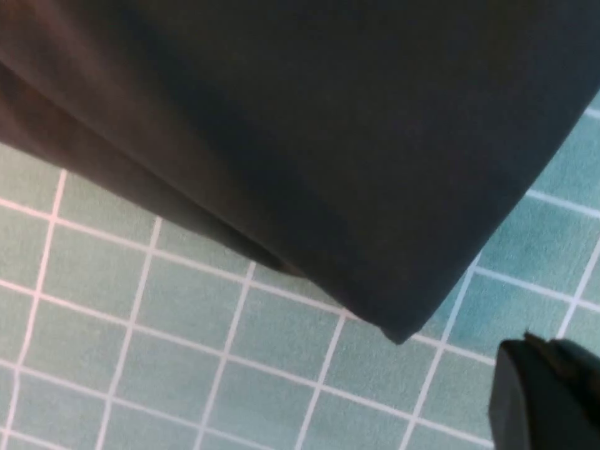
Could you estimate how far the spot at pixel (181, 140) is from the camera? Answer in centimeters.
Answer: Roughly 24.5 centimeters
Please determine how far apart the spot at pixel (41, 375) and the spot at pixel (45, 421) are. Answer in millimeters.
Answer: Roughly 26 millimeters
